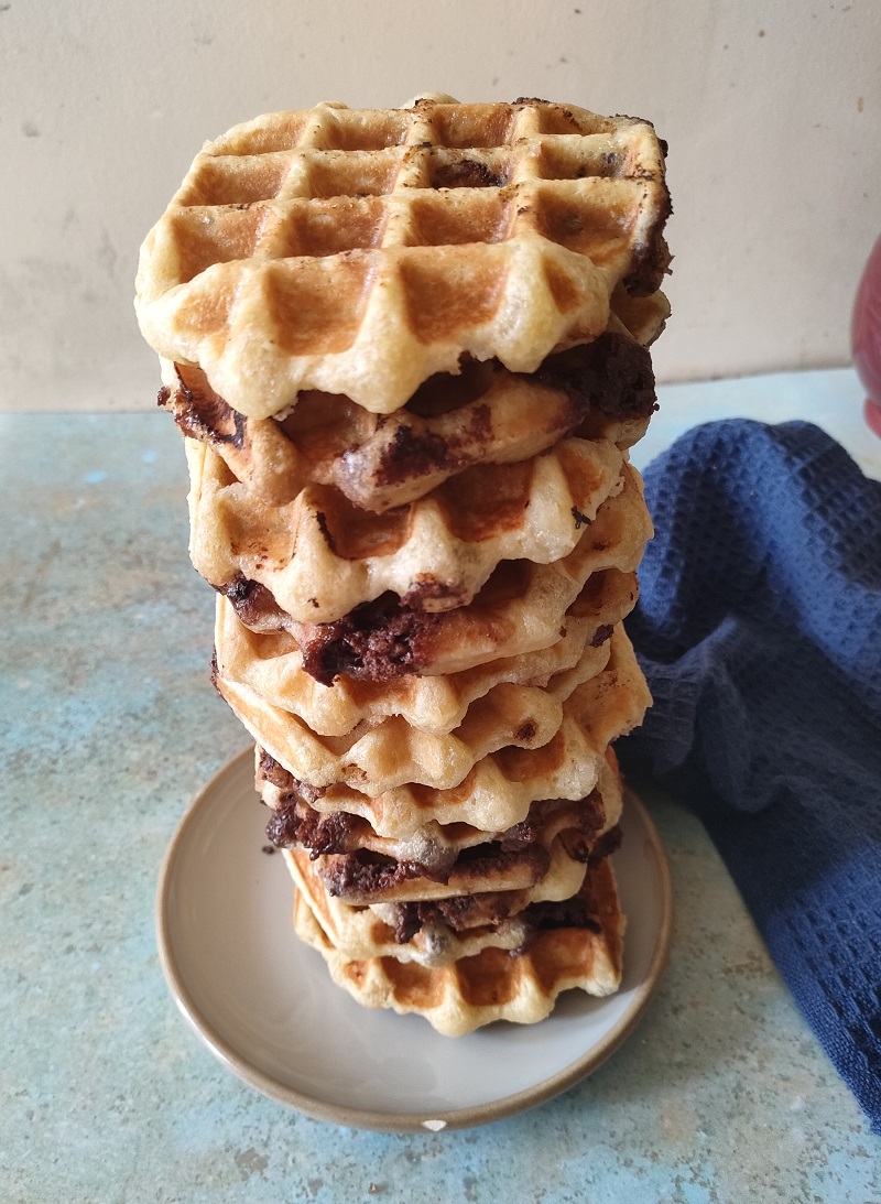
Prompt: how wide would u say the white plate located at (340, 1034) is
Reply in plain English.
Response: Width-wise, the white plate located at (340, 1034) comes in at 14.3 centimetres.

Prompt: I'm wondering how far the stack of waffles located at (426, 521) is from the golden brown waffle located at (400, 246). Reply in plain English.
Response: Going straight from the golden brown waffle located at (400, 246) to the stack of waffles located at (426, 521) covers 6.7 centimetres.

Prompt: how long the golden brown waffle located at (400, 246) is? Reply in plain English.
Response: At full length, the golden brown waffle located at (400, 246) measures close to 13.0 centimetres.

